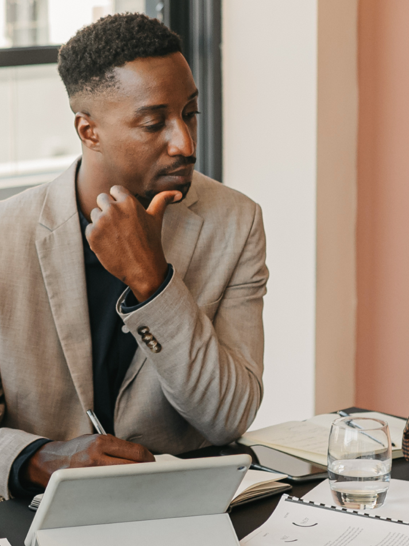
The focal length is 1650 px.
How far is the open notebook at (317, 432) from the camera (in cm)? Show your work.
Edges: (239, 441), (405, 423)
True span ~ 25.7 cm
Apparent span = sqrt((405 - 239)**2 + (441 - 423)**2) = 167 px
Depth = focal length * true span / apparent span = 1650 * 25.7 / 167 = 253.9 cm
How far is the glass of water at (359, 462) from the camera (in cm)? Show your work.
Edges: (359, 417), (359, 509)
True span ~ 12.1 cm
Apparent span = 509 - 417 = 92 px
Depth = focal length * true span / apparent span = 1650 * 12.1 / 92 = 217.0 cm
